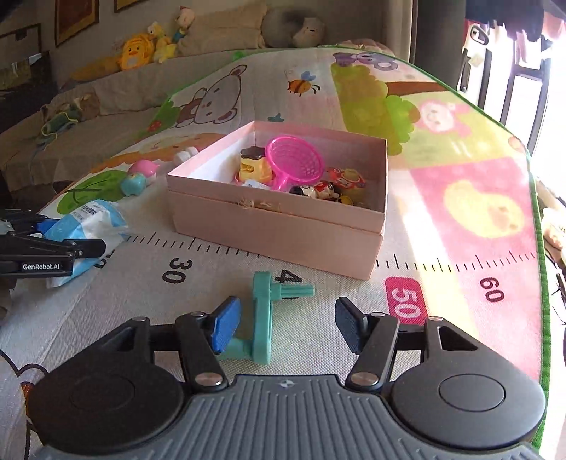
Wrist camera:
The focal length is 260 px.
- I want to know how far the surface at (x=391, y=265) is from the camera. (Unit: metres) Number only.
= 0.234
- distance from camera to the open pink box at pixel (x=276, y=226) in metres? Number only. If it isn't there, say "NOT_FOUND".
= 0.213
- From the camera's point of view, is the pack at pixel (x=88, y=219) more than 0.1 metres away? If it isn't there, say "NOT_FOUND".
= Yes
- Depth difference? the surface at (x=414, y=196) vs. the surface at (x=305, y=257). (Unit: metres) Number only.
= 0.102
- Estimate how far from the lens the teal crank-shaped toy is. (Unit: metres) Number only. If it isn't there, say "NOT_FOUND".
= 0.138
